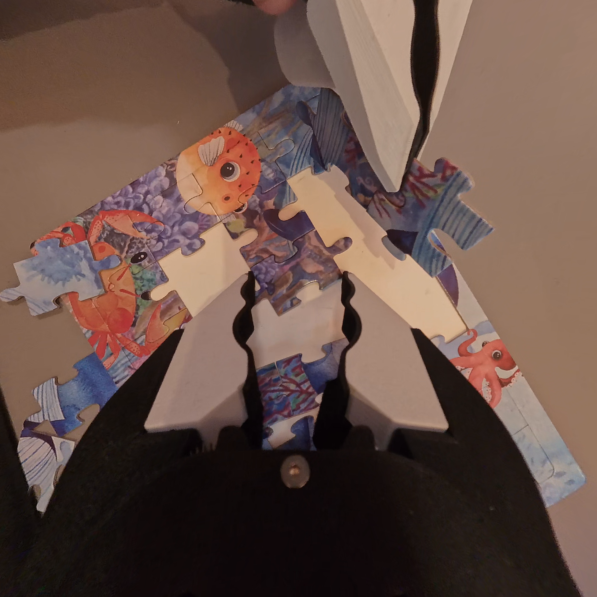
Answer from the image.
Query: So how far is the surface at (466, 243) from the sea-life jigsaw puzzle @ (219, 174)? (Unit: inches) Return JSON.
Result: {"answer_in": 5.4}
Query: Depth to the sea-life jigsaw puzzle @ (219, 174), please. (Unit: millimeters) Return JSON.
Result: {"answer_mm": 154}
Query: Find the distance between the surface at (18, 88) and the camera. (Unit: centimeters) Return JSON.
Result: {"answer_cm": 15.4}
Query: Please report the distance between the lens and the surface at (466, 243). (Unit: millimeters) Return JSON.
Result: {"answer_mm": 95}
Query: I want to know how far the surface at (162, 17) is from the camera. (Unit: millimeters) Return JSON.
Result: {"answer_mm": 153}
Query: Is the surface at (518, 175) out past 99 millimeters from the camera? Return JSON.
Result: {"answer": true}
